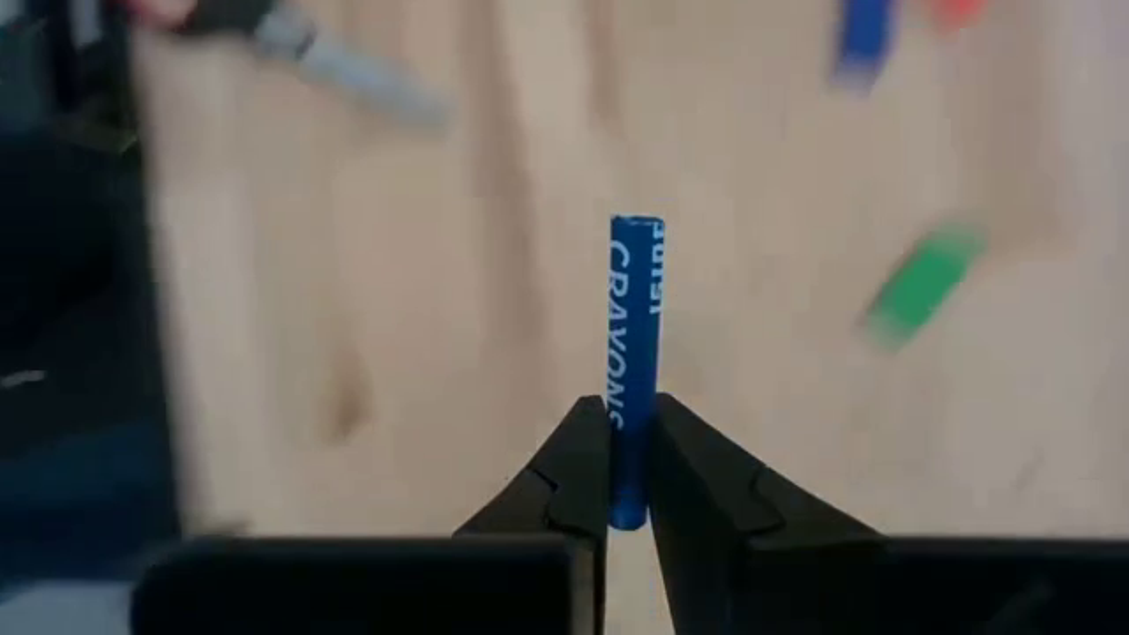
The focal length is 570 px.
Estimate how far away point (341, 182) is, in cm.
27.5
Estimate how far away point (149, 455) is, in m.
0.28
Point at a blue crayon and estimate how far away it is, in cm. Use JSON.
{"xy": [637, 230], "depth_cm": 8.4}
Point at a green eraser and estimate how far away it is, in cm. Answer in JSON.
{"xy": [935, 267], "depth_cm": 24.8}
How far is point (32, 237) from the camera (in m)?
0.28
